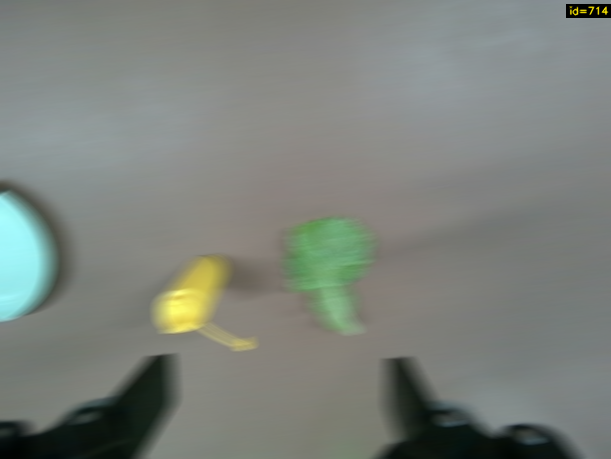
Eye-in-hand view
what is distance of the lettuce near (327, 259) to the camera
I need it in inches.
20.2
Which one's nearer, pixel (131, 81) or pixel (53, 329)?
pixel (131, 81)
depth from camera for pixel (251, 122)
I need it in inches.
19.0
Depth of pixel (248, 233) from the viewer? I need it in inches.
20.4
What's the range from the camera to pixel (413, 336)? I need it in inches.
22.5
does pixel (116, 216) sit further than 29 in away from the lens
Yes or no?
No.
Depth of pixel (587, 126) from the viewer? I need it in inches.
20.2
